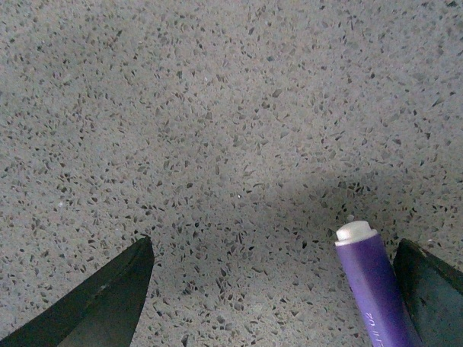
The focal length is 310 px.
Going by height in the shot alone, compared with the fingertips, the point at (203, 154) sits higher.
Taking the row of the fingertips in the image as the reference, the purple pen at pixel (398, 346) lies below it.
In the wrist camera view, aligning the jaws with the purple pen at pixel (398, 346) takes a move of 41mm right and 23mm down.
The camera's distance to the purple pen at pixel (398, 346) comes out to 96mm.
